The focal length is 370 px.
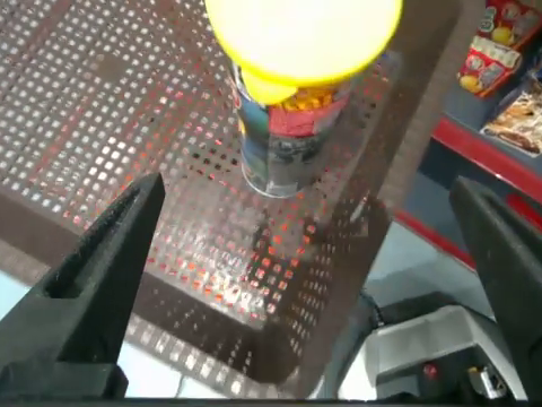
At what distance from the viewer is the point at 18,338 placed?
0.234 feet

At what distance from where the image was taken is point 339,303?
25.0 cm

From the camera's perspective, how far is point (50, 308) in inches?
3.05

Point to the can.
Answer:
(295, 102)

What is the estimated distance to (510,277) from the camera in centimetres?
9.3
